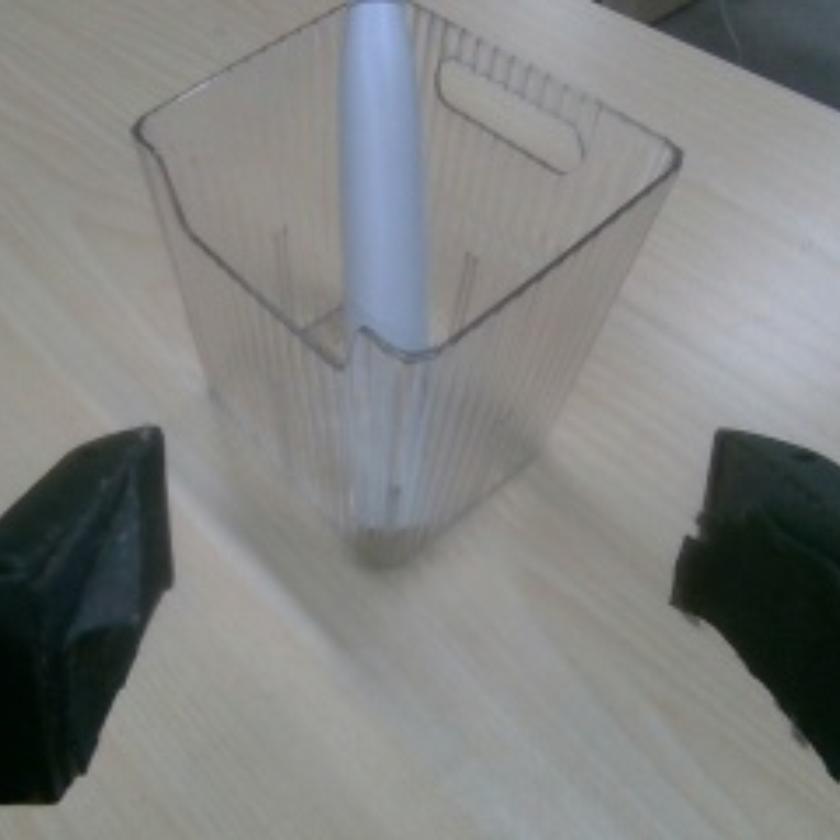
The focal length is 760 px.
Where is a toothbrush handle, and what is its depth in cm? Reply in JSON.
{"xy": [386, 173], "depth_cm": 20.3}
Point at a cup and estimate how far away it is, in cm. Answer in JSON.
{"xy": [271, 330], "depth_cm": 18.9}
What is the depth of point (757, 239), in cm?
33.7
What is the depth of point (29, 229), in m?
0.326
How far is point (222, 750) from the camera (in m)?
0.204
